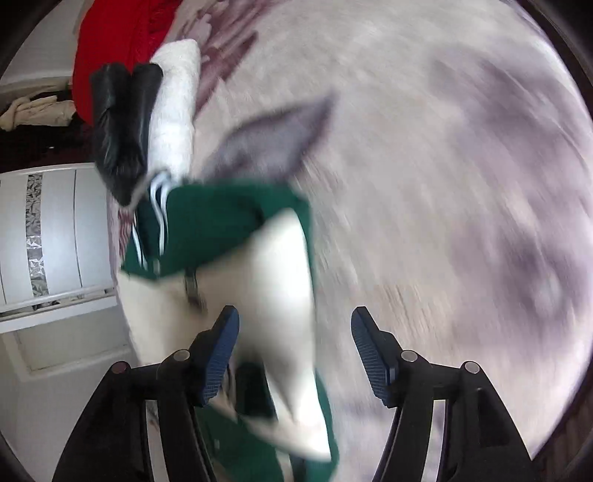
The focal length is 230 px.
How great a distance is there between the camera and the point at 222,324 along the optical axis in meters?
0.10

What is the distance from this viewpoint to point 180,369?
0.207ft

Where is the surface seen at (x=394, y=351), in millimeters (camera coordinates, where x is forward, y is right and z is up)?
(74, 37, -38)

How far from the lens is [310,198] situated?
0.482ft

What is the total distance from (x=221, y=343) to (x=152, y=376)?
34mm

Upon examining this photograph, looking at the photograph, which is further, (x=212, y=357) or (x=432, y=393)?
(x=212, y=357)

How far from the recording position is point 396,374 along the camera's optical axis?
64 millimetres

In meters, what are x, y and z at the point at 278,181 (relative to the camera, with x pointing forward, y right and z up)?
(0.159, -0.012, 0.050)

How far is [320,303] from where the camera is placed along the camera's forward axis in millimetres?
152

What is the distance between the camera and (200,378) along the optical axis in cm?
6.4

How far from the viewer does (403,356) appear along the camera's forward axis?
7.0cm

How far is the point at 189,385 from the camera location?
6.0 centimetres

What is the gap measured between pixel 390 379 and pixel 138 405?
3.48 inches

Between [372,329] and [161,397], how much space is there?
0.09 m

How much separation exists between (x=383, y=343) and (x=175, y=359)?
8.0 cm

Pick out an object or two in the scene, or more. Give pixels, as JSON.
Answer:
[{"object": "glossy black leather garment", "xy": [118, 126]}, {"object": "soft cream sleeve", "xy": [274, 296]}]
